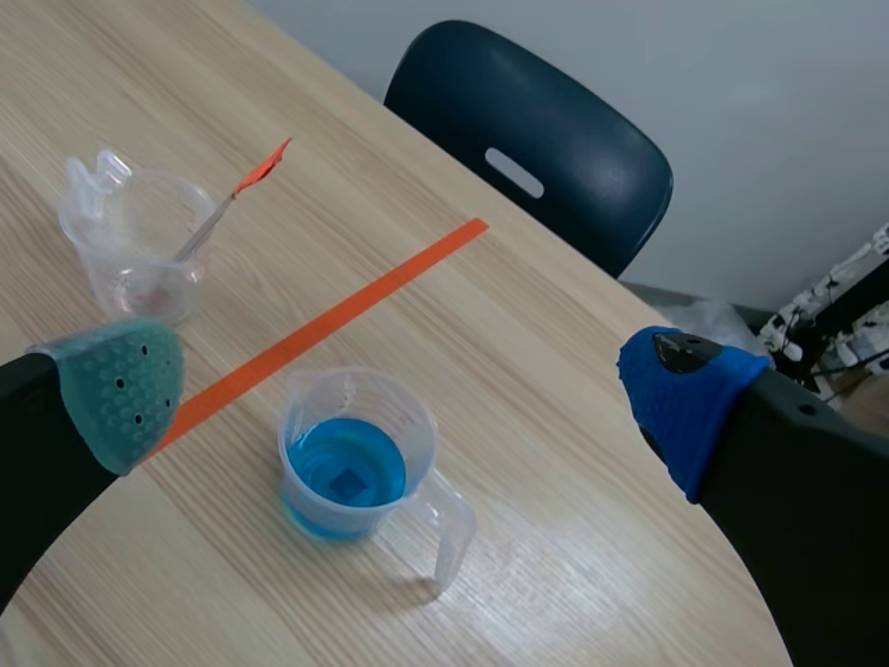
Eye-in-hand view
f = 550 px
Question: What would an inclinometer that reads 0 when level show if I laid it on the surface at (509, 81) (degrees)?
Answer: 43

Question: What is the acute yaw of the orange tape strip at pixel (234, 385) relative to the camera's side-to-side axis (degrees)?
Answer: 50

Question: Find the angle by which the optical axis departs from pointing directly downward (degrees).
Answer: 41

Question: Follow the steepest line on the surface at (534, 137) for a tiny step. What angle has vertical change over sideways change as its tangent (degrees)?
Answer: 69

